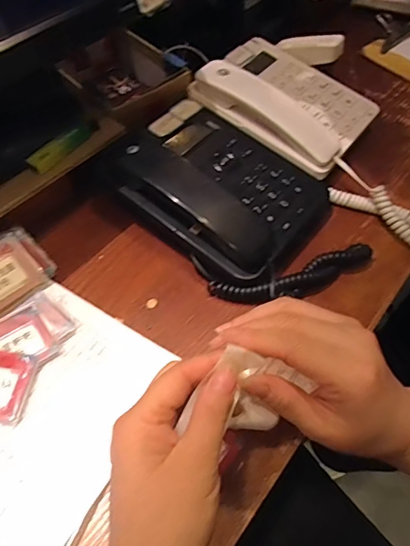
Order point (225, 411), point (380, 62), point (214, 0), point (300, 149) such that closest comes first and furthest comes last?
1. point (225, 411)
2. point (300, 149)
3. point (214, 0)
4. point (380, 62)

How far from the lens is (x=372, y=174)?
0.529 metres

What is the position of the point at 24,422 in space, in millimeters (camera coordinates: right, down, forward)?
(-141, 117, 344)

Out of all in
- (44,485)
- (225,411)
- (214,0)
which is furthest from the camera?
(214,0)

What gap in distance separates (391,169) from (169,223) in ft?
0.947

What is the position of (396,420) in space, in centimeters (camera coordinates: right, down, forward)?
(11.2, 8.7, 25.5)

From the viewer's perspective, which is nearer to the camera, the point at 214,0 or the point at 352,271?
the point at 352,271

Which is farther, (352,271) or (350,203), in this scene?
(350,203)

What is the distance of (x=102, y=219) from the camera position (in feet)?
1.544

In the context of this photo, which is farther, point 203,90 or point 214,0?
point 214,0

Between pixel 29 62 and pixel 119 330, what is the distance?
0.327 m

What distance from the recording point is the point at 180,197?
1.300 ft

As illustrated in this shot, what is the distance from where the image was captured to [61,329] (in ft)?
1.254

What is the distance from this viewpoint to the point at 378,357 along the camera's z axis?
0.245 meters

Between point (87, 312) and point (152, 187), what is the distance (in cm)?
12.9

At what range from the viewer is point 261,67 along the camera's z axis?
57.8 cm

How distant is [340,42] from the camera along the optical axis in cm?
54.8

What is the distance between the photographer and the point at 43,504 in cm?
31.6

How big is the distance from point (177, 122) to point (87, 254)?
0.179m

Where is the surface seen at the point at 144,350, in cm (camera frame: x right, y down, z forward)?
(-5.2, 6.6, 37.7)

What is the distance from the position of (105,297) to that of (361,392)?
0.842ft

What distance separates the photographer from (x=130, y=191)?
1.425ft
